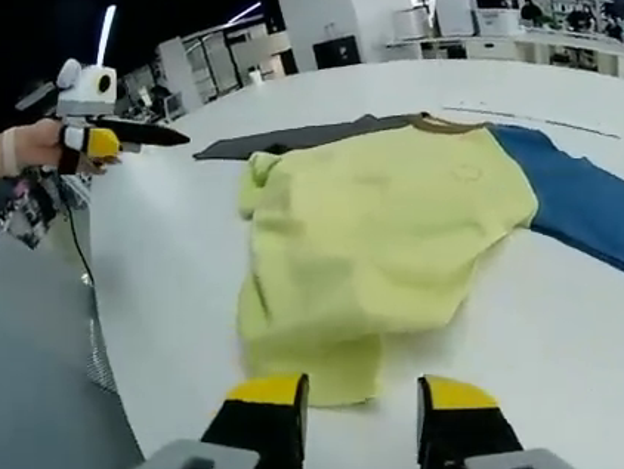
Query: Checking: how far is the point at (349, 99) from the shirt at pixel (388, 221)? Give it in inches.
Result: 20.1 inches
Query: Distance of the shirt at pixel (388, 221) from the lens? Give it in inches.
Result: 9.2 inches
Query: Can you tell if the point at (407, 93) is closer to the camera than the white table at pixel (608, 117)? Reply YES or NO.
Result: NO
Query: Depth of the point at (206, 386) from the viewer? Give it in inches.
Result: 6.9 inches
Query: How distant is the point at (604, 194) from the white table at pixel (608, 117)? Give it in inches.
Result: 11.0 inches
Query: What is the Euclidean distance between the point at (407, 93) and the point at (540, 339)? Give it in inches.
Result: 22.6 inches
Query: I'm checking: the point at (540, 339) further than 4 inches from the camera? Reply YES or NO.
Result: YES
